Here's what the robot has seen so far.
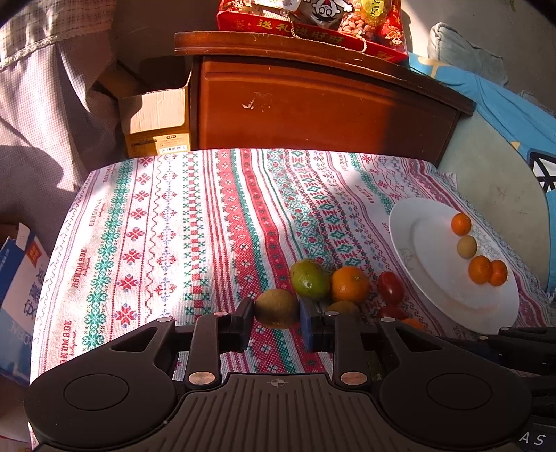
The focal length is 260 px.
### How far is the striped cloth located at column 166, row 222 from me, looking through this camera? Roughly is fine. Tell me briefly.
Looks like 23cm.

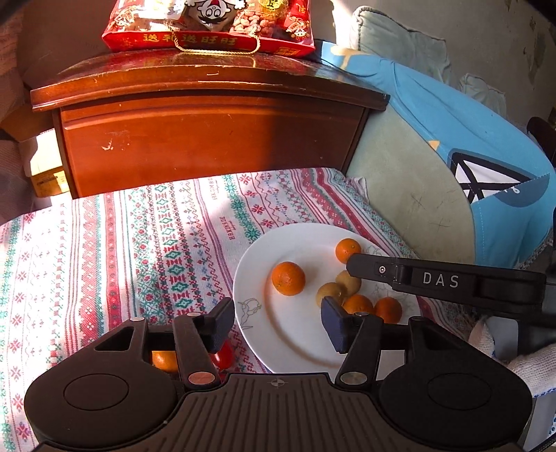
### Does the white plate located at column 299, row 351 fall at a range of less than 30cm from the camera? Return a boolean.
True

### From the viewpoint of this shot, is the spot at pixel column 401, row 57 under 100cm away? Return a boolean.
True

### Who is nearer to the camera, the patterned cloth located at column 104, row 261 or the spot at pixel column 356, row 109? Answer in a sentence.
That's the patterned cloth located at column 104, row 261.

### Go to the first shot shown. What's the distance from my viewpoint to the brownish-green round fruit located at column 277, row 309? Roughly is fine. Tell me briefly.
14cm, roughly.

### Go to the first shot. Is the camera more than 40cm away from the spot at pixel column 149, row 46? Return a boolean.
True

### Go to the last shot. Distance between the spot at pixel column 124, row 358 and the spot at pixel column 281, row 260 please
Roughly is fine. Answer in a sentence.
I'd say 22cm.

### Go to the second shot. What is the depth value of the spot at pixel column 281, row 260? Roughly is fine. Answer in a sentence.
It's 28cm away.

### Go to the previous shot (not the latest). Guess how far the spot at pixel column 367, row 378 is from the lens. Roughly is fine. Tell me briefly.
Close to 6cm.

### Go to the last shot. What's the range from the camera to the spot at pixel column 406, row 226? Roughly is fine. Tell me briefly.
Close to 36cm.

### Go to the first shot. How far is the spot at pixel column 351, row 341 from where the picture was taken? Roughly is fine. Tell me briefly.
8cm or so.

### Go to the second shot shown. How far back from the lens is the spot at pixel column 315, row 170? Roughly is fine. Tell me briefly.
Approximately 41cm.

